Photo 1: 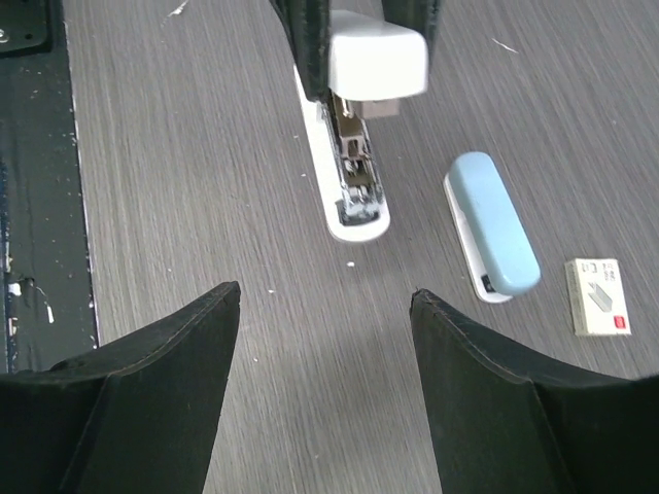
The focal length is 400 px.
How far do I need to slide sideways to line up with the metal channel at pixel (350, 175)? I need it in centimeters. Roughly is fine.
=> 1 centimetre right.
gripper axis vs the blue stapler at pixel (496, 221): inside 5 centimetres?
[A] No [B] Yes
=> A
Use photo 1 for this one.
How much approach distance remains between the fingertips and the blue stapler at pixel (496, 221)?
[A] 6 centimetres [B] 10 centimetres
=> B
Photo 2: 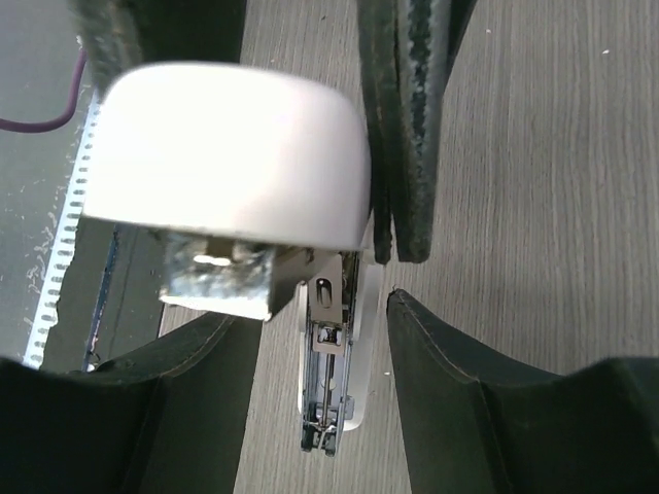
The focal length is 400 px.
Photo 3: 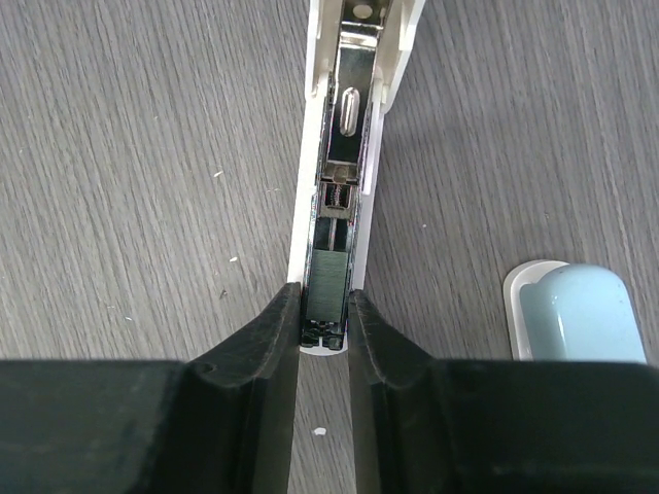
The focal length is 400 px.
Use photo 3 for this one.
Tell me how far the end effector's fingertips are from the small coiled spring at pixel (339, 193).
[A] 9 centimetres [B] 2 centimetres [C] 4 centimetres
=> C
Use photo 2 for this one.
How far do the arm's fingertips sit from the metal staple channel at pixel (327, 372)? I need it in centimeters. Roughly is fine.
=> 3 centimetres.
